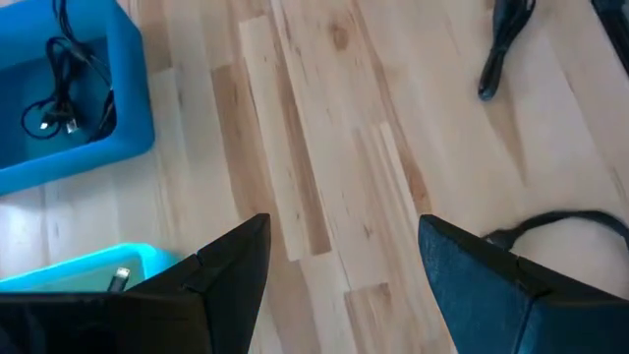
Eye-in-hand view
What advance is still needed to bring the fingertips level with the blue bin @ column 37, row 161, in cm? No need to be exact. Around 19 cm
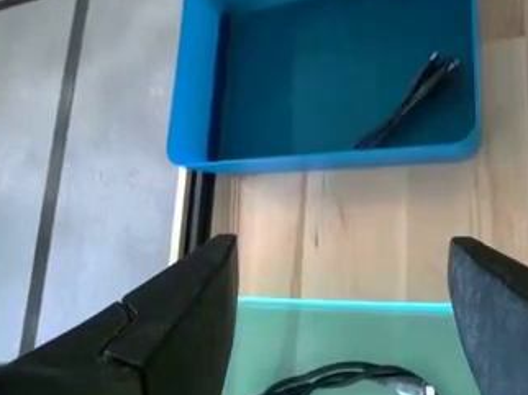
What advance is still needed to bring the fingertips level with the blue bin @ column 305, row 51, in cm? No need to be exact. Around 41 cm
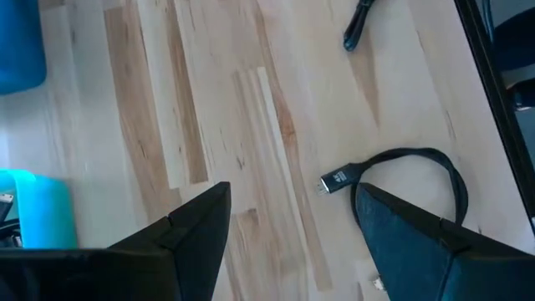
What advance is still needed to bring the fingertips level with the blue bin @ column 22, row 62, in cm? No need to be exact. Around 20 cm
